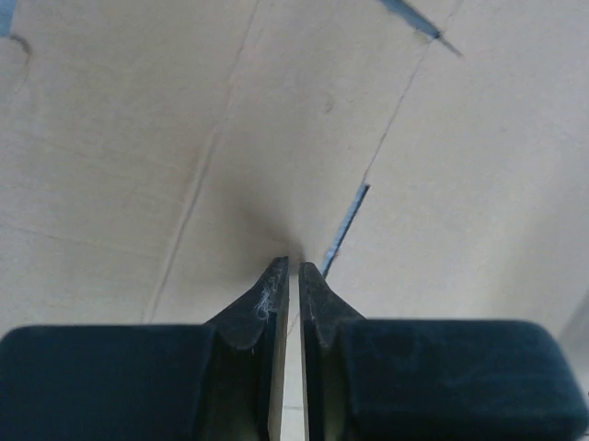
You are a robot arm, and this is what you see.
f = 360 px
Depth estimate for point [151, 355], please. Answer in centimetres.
Point [151, 355] sits about 3.3 centimetres away.
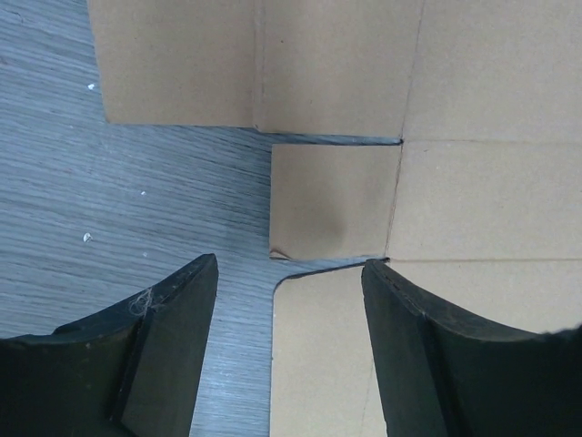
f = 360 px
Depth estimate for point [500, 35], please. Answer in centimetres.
Point [500, 35] sits about 14.4 centimetres away.
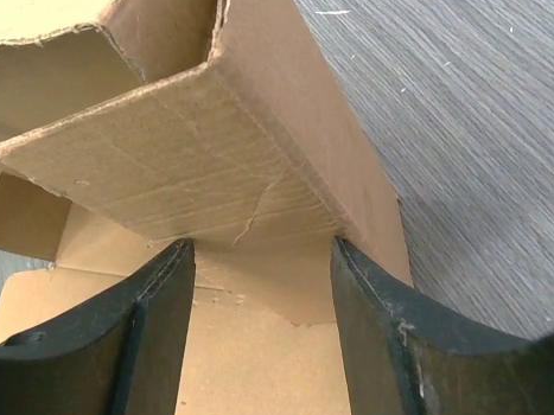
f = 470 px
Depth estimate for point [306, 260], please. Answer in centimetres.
Point [306, 260] sits about 16.2 centimetres away.
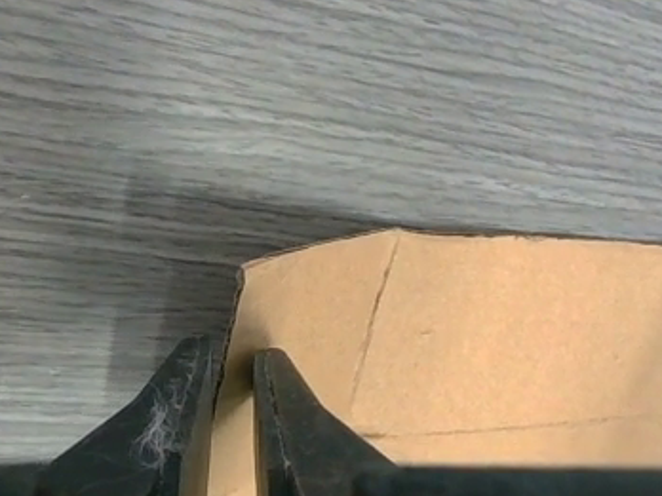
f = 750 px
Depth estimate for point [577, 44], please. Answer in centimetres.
Point [577, 44] sits about 19.6 centimetres away.
